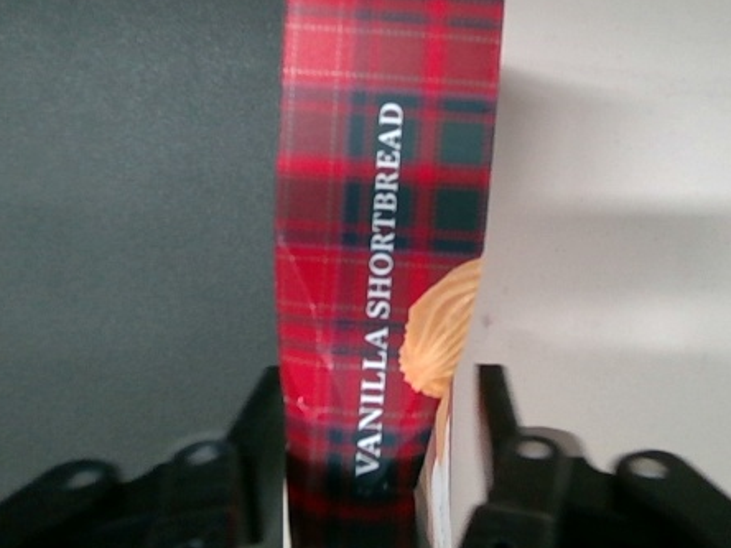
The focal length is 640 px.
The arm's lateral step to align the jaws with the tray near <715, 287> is 0.114m to the right.
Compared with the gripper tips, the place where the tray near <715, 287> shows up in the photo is higher.
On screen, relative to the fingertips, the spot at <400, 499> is lower.
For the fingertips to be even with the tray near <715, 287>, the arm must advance 0.061m.
